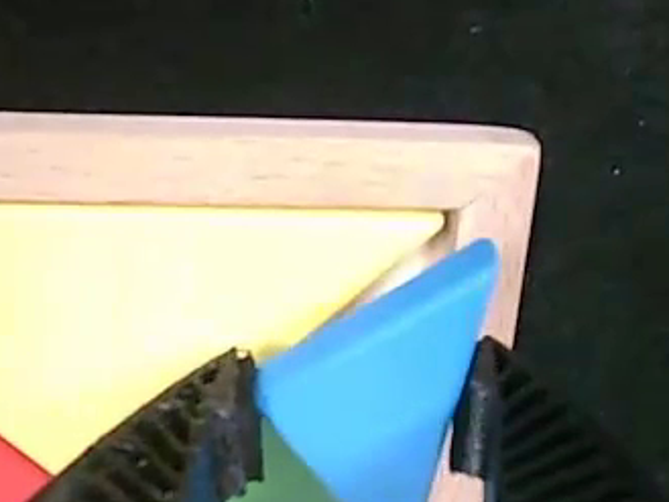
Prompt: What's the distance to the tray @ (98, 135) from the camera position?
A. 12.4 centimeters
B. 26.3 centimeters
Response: A

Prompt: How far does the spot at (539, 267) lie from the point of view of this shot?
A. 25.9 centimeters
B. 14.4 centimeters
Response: B

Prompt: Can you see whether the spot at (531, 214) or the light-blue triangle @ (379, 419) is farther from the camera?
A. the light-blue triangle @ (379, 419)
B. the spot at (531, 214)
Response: B

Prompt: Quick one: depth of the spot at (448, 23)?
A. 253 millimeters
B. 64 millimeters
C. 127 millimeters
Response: C

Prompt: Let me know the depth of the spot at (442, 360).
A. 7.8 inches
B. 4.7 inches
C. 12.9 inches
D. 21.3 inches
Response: B

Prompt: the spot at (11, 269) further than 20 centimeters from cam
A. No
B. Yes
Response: A

